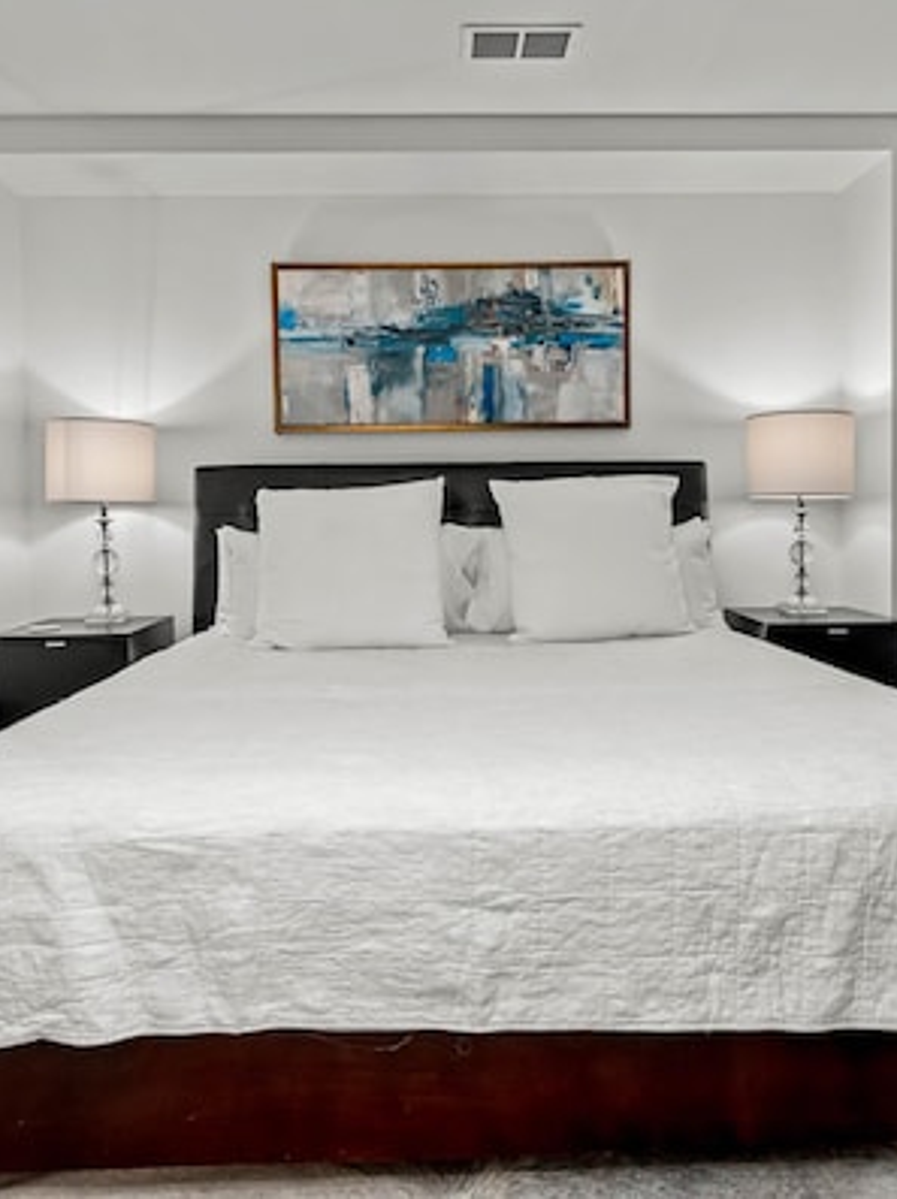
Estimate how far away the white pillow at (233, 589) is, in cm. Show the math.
Edge pixels: (238, 528), (235, 637)
Actual size ≈ 36.5 cm
Size in the image = √((238 - 235)² + (637 - 528)²) = 109 px
Focal length ≈ 960 px
Depth = focal length × actual size / size in the image = 960 × 36.5 / 109 = 321.5 cm
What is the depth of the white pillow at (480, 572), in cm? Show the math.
Edge pixels: (473, 526), (478, 633)
Actual size ≈ 35.4 cm
Size in the image = √((478 - 473)² + (633 - 526)²) = 107 px
Depth = focal length × actual size / size in the image = 960 × 35.4 / 107 = 317.6 cm
